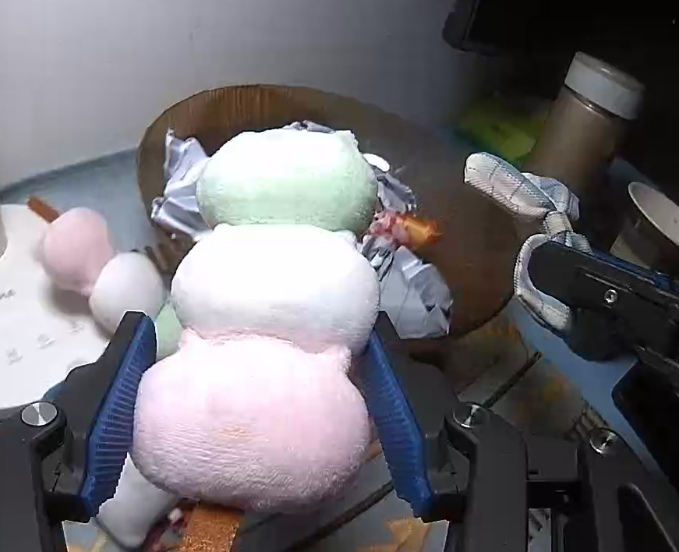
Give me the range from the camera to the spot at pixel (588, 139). about 33.0 centimetres
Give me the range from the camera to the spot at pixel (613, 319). about 13.6 centimetres
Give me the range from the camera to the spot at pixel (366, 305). about 11.3 centimetres
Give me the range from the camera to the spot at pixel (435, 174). about 40.1 centimetres
